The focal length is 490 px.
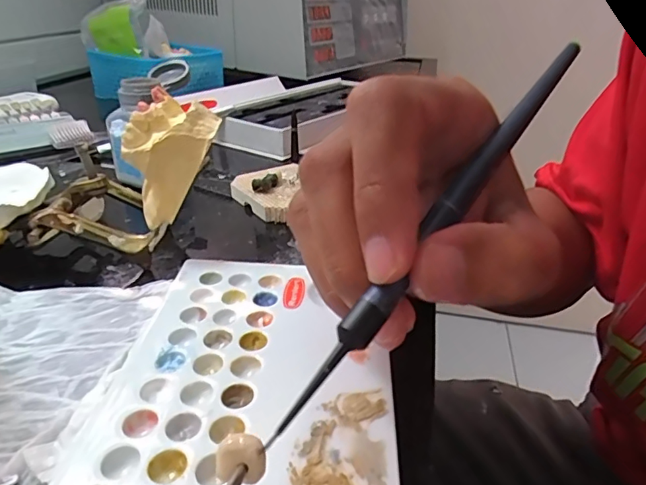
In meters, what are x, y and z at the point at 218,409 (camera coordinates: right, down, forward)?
(-0.033, 0.052, 0.155)

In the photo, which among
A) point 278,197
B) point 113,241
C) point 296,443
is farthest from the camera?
point 278,197

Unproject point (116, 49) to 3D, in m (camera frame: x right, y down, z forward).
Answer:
(-0.252, -0.235, 0.602)

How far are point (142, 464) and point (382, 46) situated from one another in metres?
0.801

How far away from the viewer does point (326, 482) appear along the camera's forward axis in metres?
0.134

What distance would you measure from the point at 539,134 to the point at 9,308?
1.086m

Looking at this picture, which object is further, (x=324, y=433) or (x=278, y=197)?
(x=278, y=197)

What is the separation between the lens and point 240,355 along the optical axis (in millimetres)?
178

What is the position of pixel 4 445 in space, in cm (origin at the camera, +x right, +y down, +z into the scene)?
(-9.9, 6.3, 15.4)

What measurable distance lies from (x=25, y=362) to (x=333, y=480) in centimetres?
12.8

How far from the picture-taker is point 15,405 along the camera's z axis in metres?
0.168

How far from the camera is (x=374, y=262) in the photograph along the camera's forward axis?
0.122 meters

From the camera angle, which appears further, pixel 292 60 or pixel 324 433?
pixel 292 60

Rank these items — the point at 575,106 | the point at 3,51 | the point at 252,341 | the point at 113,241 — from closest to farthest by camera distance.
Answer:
the point at 252,341 < the point at 113,241 < the point at 3,51 < the point at 575,106

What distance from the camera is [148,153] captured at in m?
0.215

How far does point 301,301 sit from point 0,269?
15.7 cm

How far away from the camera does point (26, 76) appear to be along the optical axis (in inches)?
27.98

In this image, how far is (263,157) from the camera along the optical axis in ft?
1.338

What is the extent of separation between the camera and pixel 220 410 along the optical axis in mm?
155

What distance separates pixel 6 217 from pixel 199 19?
606 millimetres

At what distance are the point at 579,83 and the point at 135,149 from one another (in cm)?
109.7

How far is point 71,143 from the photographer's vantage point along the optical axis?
1.341 feet
